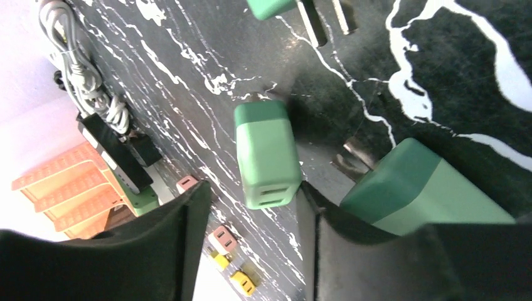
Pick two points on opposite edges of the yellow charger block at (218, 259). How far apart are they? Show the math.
Real size ≈ 4.5 cm
Endpoints: (212, 253), (226, 267)
Apparent size = √((226 - 212)² + (267 - 253)²) = 20 px
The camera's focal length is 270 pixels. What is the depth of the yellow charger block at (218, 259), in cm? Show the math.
Depth = focal length · real size / apparent size = 270 · 4.5 / 20 = 60.8 cm
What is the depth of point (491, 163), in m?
0.089
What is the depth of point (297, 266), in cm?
29.6
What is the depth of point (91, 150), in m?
0.750
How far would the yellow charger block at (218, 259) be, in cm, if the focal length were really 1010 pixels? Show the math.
Depth = focal length · real size / apparent size = 1010 · 4.5 / 20 = 227.2 cm
